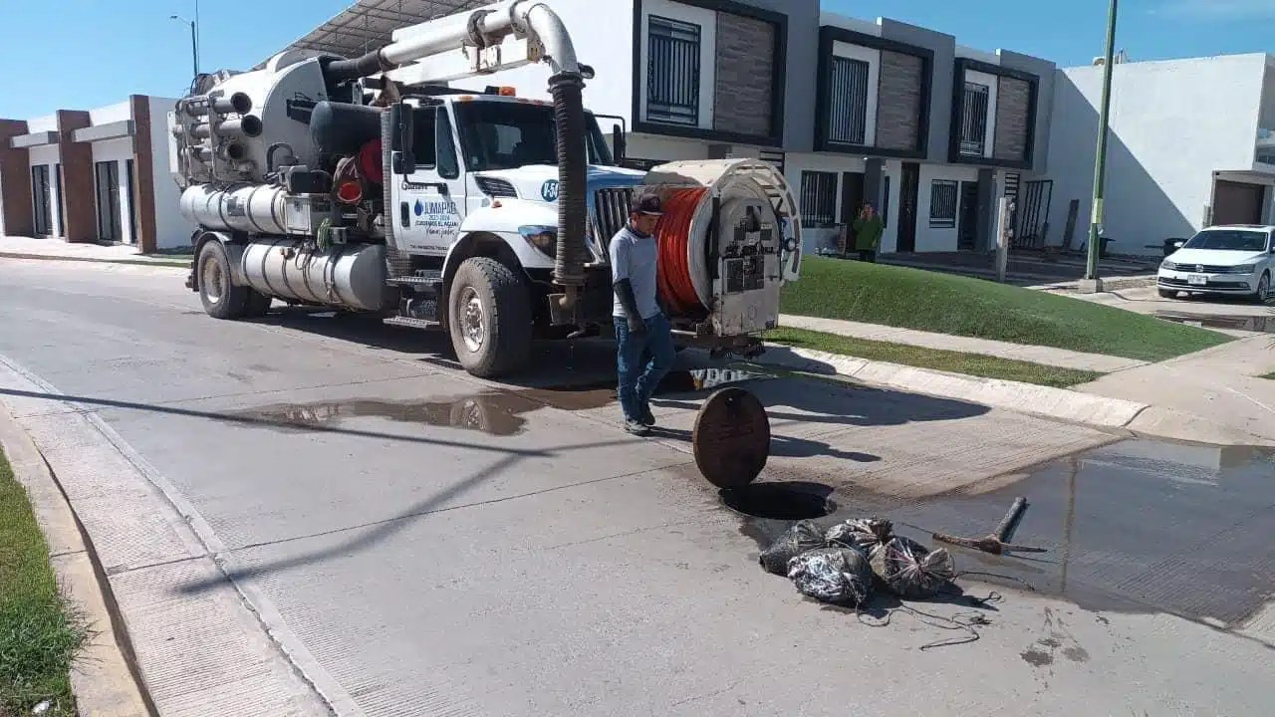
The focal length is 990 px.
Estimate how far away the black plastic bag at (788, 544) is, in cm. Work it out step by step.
Edges: (764, 570), (820, 526)
Actual span ≈ 37.0 cm
Apparent span = √((820 − 764)² + (570 − 526)²) = 71 px
Depth = focal length × actual span / apparent span = 990 × 37.0 / 71 = 515.9 cm
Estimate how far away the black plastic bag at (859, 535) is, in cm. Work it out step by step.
Edges: (824, 540), (895, 535)
Actual span ≈ 36.9 cm
Apparent span = √((895 − 824)² + (540 − 535)²) = 71 px
Depth = focal length × actual span / apparent span = 990 × 36.9 / 71 = 514.5 cm
